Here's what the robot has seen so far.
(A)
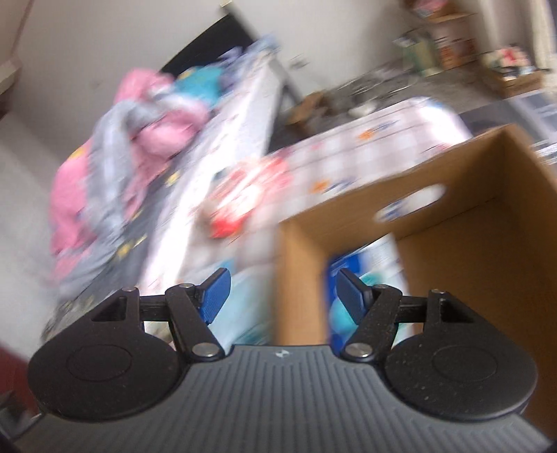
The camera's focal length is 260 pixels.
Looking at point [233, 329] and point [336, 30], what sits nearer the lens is point [233, 329].
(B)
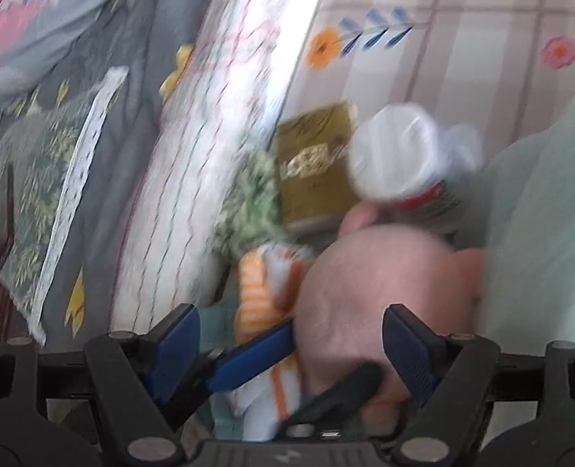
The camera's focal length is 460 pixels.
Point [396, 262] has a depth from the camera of 19 cm.
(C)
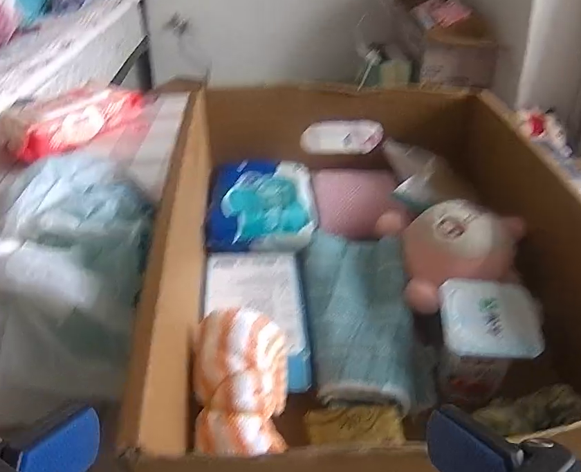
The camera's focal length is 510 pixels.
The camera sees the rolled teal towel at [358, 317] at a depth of 35 cm.
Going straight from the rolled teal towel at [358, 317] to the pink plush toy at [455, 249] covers 9 cm.
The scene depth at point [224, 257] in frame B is 35 cm.
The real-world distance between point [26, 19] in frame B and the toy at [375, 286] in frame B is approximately 99 cm.
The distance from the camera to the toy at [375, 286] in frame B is 19 cm.
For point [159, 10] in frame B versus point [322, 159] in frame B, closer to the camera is point [322, 159] in frame B.
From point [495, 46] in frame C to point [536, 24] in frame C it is 21 cm.
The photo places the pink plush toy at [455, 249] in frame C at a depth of 36 cm.
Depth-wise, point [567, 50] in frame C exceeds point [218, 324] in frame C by 122 cm.
